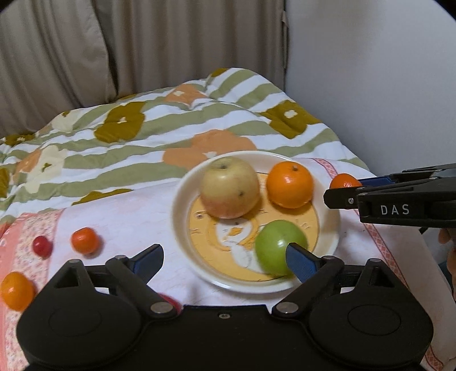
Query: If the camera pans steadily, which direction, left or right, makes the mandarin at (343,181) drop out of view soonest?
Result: left
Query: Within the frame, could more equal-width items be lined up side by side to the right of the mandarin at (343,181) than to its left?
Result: no
